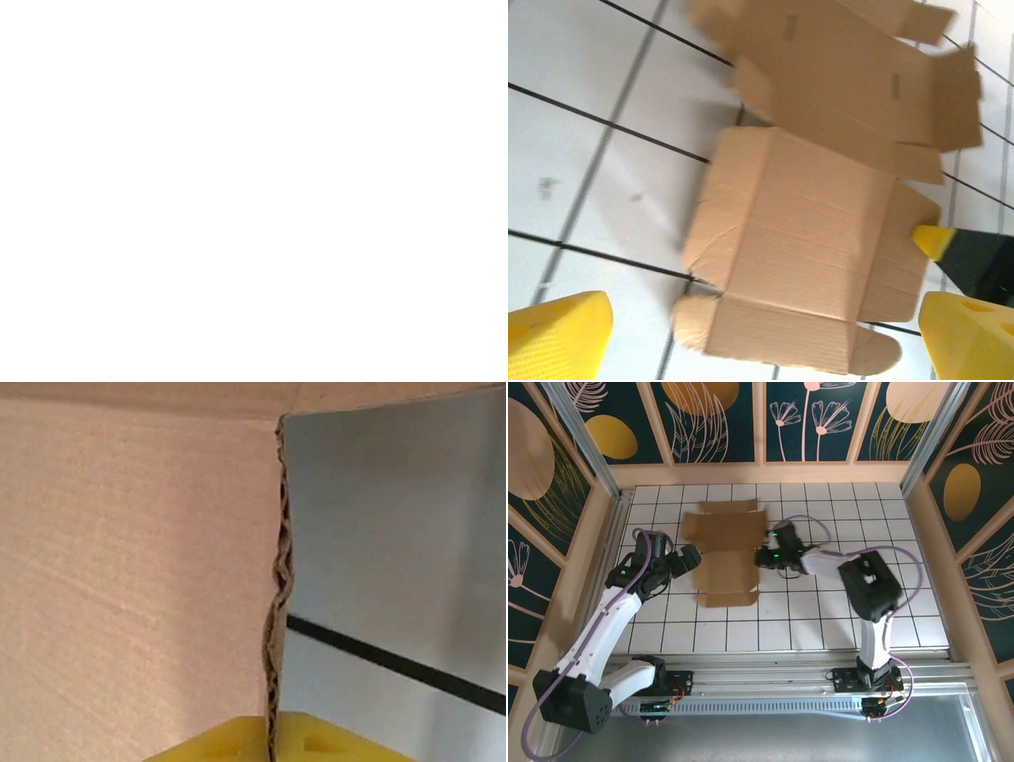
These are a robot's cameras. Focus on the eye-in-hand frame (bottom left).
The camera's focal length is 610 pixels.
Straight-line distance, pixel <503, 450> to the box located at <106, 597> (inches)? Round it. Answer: 4
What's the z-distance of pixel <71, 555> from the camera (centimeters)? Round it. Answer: 17
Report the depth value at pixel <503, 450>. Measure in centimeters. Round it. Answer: 12
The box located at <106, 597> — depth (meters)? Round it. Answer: 0.16
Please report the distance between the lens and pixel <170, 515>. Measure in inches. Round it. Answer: 6
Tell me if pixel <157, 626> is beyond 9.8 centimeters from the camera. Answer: yes
